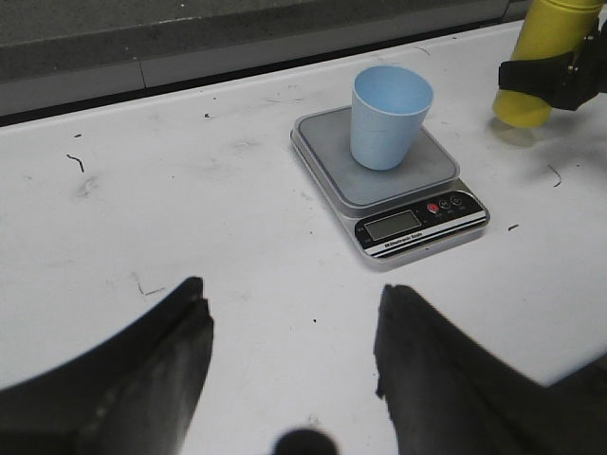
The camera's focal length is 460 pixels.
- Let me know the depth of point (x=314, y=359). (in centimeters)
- About 38 centimeters
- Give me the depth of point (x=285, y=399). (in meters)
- About 0.36 meters
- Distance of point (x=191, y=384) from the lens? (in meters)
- About 0.10 meters
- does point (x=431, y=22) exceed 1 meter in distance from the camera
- No
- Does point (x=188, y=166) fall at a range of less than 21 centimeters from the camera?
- No
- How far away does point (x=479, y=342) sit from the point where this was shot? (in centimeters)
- About 40 centimeters
